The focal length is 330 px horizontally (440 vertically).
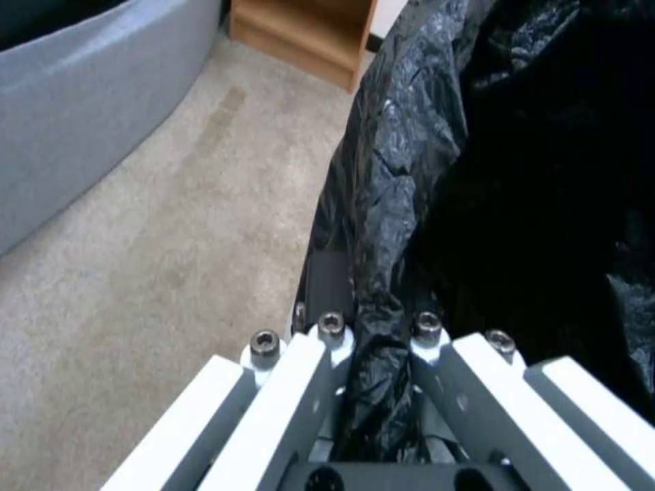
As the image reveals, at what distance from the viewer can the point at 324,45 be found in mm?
1022

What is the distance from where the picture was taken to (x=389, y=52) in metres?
0.13

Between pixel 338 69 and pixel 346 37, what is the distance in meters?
0.13

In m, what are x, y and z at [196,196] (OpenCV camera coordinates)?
(-0.252, -0.069, 0.634)

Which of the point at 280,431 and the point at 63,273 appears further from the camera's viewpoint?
the point at 63,273

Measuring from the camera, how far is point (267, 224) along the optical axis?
2.144 ft

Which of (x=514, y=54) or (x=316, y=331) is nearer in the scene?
(x=316, y=331)

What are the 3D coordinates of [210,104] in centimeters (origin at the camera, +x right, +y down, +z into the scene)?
(-28.5, -25.5, 80.3)

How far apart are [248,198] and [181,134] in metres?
0.19

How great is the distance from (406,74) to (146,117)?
0.66m

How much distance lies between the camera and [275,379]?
0.246 feet

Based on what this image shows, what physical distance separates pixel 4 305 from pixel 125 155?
0.887 ft

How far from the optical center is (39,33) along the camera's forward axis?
0.44 m

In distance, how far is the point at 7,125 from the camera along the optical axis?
40.5cm

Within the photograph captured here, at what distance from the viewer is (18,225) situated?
46.6 centimetres

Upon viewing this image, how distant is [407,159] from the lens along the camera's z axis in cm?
11.4

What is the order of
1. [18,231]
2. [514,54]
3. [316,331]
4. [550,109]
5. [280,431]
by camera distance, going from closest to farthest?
[280,431] → [316,331] → [514,54] → [550,109] → [18,231]

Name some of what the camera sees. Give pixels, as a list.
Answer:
- crinkled black bag [477, 170]
